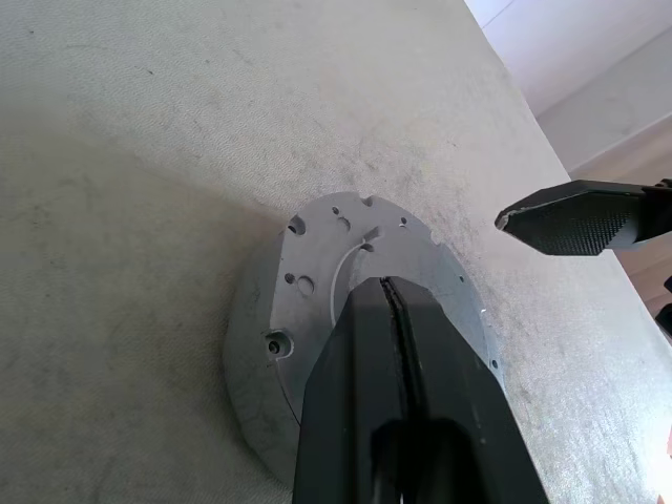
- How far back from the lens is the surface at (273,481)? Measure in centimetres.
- 10.3 cm
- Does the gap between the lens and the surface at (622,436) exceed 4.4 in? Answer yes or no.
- Yes
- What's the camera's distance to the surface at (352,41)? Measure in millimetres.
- 237 mm
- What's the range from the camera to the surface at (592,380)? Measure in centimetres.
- 27.7 cm
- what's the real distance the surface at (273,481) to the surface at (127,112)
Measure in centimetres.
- 11.2 cm
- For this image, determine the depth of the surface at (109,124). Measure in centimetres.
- 11.8 cm
